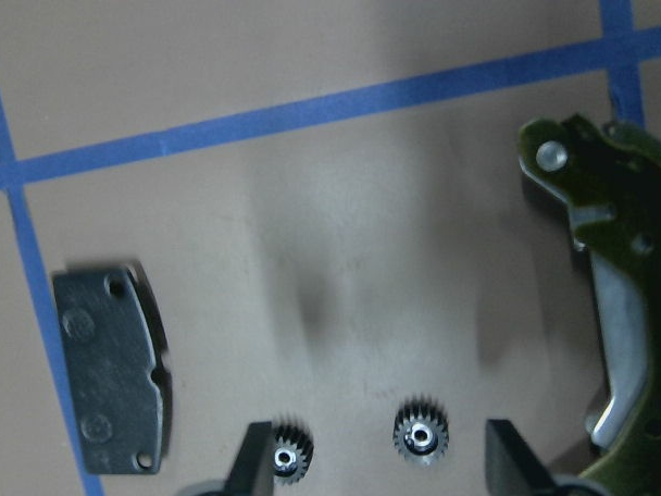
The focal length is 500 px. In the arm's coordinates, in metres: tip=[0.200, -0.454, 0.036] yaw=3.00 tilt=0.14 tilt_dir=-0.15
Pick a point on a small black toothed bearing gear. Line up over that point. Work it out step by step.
Small black toothed bearing gear: at (294, 451)
Going straight down, the gripper lands at: (385, 392)
Offset right in the picture ≈ -0.037 m
Offset up in the picture ≈ -0.022 m
Picture right, in the arm's axes = (cos(yaw), sin(yaw)) = (cos(3.00), sin(3.00)) = (-0.990, 0.141)
Picture up, in the arm's axes = (-sin(yaw), cos(yaw)) = (-0.141, -0.990)
Move = offset right × picture right + offset up × picture up = -0.037 × (-0.990, 0.141) + (-0.022) × (-0.141, -0.990) = (0.040, 0.017) m
Target = tip + move = (0.200, -0.454) + (0.040, 0.017) = (0.240, -0.437) m
Length of the move = √(0.040² + 0.017²) = 0.043 m
Lined up to begin with (within 0.02 m)? 0.043 ≥ 0.02, so no
